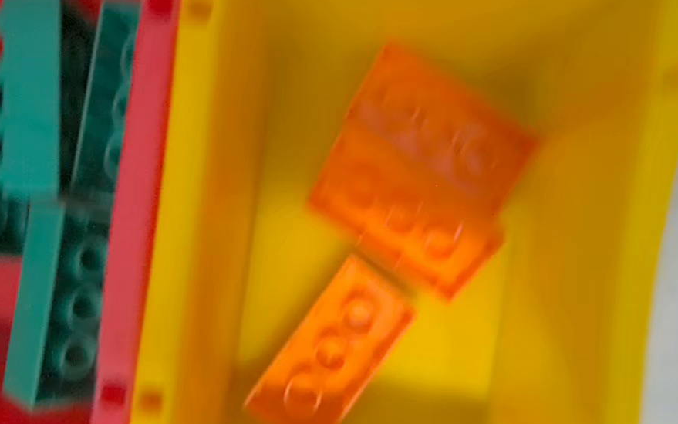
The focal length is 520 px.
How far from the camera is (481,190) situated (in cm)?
18.3

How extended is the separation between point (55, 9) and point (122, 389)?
12.1 centimetres

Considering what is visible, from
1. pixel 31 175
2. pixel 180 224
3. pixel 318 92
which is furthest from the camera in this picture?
pixel 318 92

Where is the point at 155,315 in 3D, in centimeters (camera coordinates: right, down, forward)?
(-4.4, 2.3, 12.0)

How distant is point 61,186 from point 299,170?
8.3cm

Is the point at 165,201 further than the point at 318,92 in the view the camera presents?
No

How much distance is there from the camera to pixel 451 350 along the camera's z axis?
0.196m

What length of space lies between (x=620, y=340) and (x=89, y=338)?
0.163 m

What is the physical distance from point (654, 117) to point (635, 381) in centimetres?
5.7

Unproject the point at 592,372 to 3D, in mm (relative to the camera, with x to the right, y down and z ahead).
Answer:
(62, 37, 128)

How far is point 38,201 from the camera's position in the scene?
0.560ft

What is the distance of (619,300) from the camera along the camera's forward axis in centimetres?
12.4

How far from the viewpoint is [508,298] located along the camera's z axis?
19.5cm

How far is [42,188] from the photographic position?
0.168m

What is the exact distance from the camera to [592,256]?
0.454ft

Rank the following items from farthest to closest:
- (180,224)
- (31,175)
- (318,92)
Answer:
(318,92) > (31,175) > (180,224)

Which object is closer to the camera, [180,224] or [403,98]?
[180,224]

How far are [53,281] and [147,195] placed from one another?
65 millimetres

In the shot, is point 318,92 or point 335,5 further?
point 318,92

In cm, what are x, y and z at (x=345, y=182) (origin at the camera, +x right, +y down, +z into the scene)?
(0.2, -0.8, 18.1)

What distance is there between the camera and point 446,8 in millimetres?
166

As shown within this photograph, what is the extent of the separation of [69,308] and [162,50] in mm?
91

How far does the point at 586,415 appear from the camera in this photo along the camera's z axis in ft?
0.413
